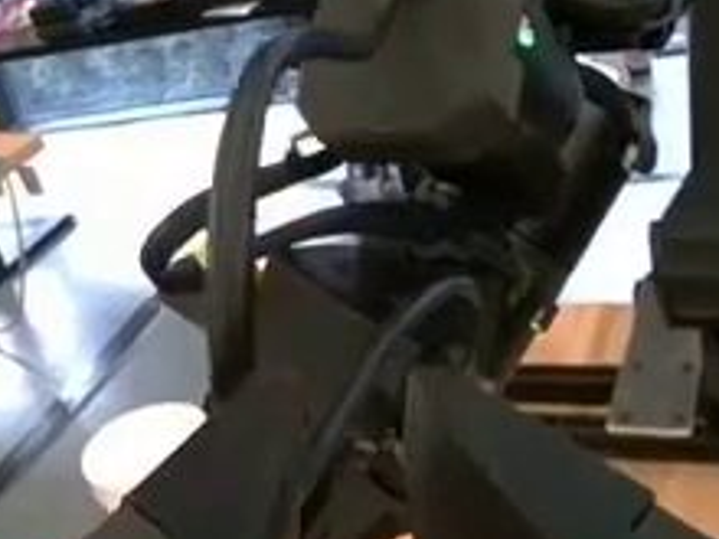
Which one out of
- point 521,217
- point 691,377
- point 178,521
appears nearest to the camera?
point 178,521

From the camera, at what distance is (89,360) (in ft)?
8.778

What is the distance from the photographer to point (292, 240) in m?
0.299

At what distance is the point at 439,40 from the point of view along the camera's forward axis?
0.281 meters

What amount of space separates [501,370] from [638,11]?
0.382ft

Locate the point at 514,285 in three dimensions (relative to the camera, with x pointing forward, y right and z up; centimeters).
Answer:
(31.4, 4.4, -0.5)

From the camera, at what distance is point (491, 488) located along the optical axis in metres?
0.079

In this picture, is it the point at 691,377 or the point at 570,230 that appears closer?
the point at 570,230

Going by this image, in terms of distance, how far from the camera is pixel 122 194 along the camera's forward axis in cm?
367.3

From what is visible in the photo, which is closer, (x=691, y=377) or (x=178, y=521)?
(x=178, y=521)

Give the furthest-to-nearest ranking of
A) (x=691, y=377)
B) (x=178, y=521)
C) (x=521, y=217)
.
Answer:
1. (x=691, y=377)
2. (x=521, y=217)
3. (x=178, y=521)

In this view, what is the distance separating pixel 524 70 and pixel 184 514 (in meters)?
0.229

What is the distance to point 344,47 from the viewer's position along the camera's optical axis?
284 mm

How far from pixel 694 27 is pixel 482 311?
33.6 centimetres

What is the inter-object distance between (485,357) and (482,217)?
41 mm

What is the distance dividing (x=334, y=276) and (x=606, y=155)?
98 mm

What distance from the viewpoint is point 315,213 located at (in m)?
0.303

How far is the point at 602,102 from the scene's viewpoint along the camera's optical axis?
32.9 cm

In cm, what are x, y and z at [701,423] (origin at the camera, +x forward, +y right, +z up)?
(68.8, 21.1, -9.5)

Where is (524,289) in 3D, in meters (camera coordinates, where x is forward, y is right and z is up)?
(0.319, 0.047, -0.006)

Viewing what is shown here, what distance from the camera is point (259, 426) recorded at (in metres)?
0.088

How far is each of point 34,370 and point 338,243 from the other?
2.545 meters
